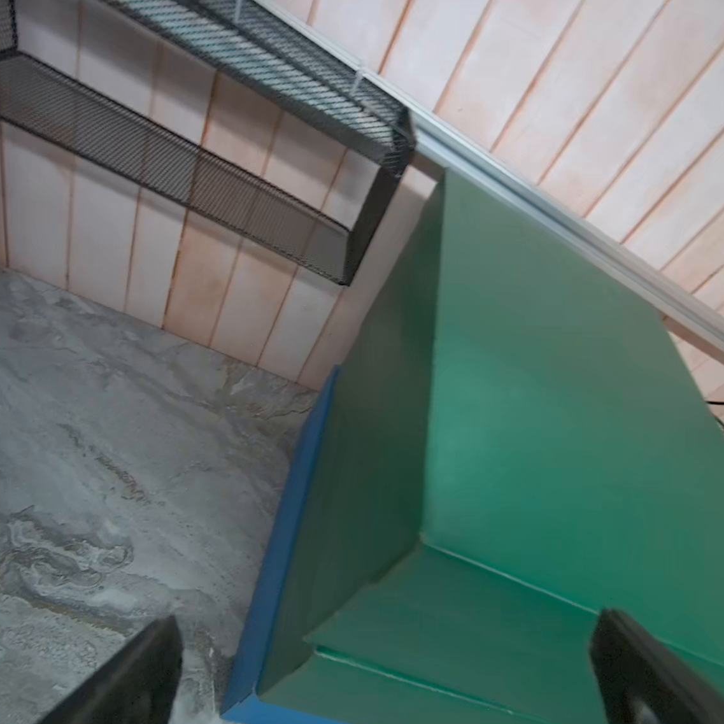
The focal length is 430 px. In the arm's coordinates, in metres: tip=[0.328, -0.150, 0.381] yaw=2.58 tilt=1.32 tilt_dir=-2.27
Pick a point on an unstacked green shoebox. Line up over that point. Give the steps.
Unstacked green shoebox: at (532, 488)
Going straight down, the gripper lands: below the picture
Error right in the picture ≈ 0.075 m
Error up in the picture ≈ 0.068 m
Picture right, in the arm's axes = (cos(yaw), sin(yaw)) = (cos(2.58), sin(2.58)) = (-0.846, 0.533)
Picture up, in the arm's axes = (-sin(yaw), cos(yaw)) = (-0.533, -0.846)
Move = error right × picture right + error up × picture up = 0.075 × (-0.846, 0.533) + 0.068 × (-0.533, -0.846) = (-0.100, -0.018) m
Goal = tip + move = (0.328, -0.150) + (-0.100, -0.018) = (0.228, -0.168) m
Distance to move = √((-0.100)² + (-0.018)²) = 0.102 m
Lined up already (within 0.02 m)? 0.102 ≥ 0.02, so no
